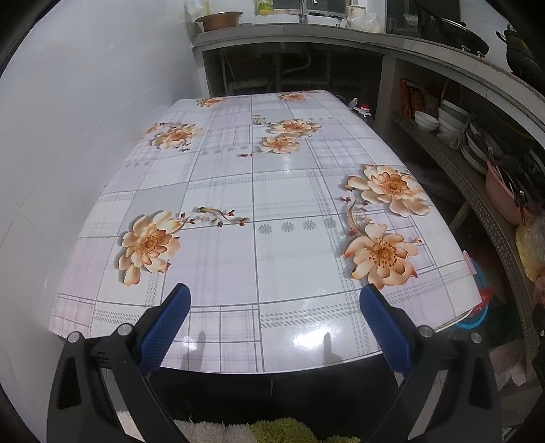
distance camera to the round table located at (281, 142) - can't see any round table
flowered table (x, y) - (259, 191)
